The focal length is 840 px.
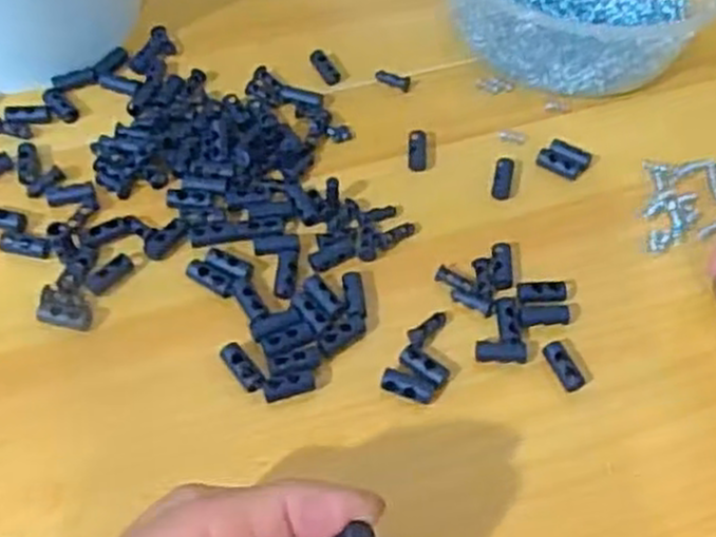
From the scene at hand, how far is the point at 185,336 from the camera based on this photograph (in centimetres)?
30.7

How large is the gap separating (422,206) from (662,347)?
10.8 centimetres

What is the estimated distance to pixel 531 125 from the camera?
372mm

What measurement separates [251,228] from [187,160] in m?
0.04

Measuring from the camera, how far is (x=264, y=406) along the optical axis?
0.29 meters

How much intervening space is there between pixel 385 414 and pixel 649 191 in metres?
0.15

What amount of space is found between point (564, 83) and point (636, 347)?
130mm

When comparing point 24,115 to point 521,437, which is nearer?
point 521,437

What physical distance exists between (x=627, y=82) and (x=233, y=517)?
0.27m

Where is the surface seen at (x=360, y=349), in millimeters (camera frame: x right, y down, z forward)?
(1, 29, 306)

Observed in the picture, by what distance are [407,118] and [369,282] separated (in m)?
0.09

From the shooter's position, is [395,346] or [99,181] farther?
[99,181]

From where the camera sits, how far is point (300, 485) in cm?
20.8

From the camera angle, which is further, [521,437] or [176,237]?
[176,237]

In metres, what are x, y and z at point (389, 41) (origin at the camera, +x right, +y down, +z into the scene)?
(0.015, -0.109, 0.403)

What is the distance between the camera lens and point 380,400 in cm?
29.4

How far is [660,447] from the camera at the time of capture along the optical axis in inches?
11.42

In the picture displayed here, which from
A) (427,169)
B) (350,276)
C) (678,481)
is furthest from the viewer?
(427,169)

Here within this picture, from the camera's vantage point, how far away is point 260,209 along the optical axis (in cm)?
33.8

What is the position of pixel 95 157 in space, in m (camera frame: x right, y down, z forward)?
(-0.108, -0.046, 0.349)

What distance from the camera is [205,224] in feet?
1.09

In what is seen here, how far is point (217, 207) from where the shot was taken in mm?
338

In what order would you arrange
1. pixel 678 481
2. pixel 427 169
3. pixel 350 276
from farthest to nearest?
1. pixel 427 169
2. pixel 350 276
3. pixel 678 481
